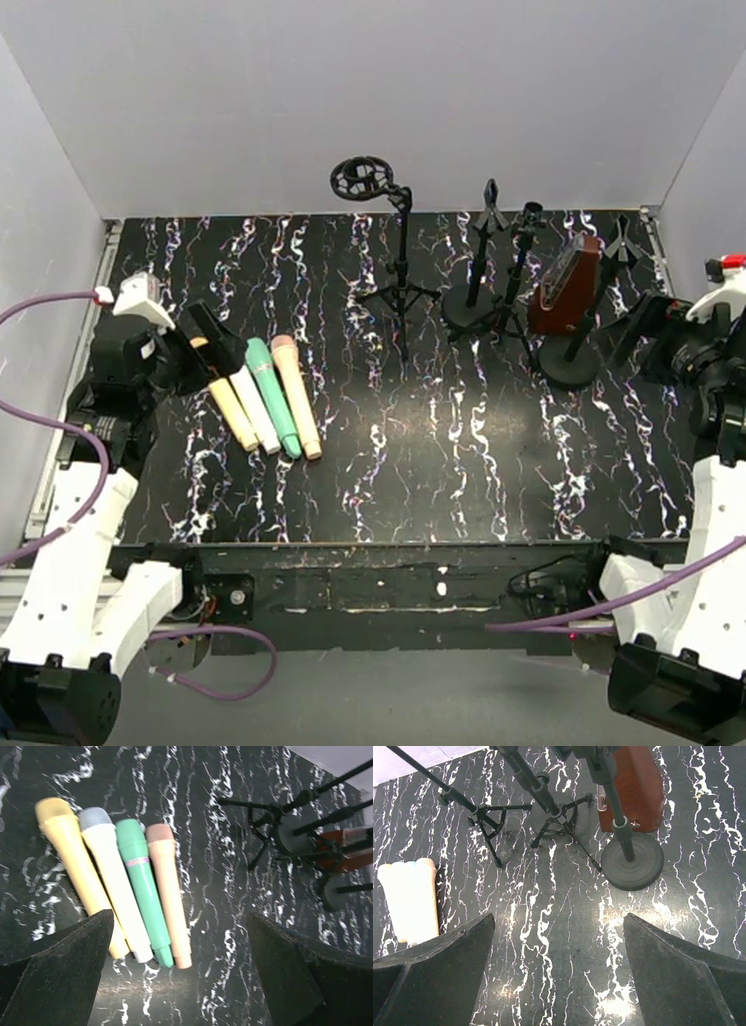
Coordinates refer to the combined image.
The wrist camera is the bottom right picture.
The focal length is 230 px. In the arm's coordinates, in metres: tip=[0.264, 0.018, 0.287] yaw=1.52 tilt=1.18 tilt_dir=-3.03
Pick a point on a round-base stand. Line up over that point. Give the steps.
Round-base stand: pixel (632, 863)
Spot straight below the gripper: (618, 941)
Offset right in the picture: about 0.036 m
Offset up in the picture: about 0.132 m
Picture right, in the arm's axes = (cos(yaw), sin(yaw)) = (cos(1.52), sin(1.52)) = (0.051, 0.999)
Picture up, in the arm's axes = (-sin(yaw), cos(yaw)) = (-0.999, 0.051)
Move = offset right * picture right + offset up * picture up = 0.036 * (0.051, 0.999) + 0.132 * (-0.999, 0.051) = (-0.130, 0.043) m
Target = tip + move = (0.264, 0.018) + (-0.130, 0.043) = (0.134, 0.061) m
Length of the move = sqrt((-0.130)^2 + 0.043^2) = 0.137 m
Already lined up (within 0.02 m)? 0.137 >= 0.02, so no
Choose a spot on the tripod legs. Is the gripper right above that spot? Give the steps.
Tripod legs: pixel (490, 846)
Spot straight below the gripper: (618, 941)
Offset right in the picture: about -0.253 m
Offset up in the picture: about 0.204 m
Picture right, in the arm's axes = (cos(yaw), sin(yaw)) = (cos(1.52), sin(1.52)) = (0.051, 0.999)
Picture up, in the arm's axes = (-sin(yaw), cos(yaw)) = (-0.999, 0.051)
Move = offset right * picture right + offset up * picture up = -0.253 * (0.051, 0.999) + 0.204 * (-0.999, 0.051) = (-0.217, -0.242) m
Target = tip + move = (0.264, 0.018) + (-0.217, -0.242) = (0.047, -0.224) m
Length of the move = sqrt((-0.217)^2 + (-0.242)^2) = 0.325 m
Lined up (within 0.02 m)? 0.325 >= 0.02, so no
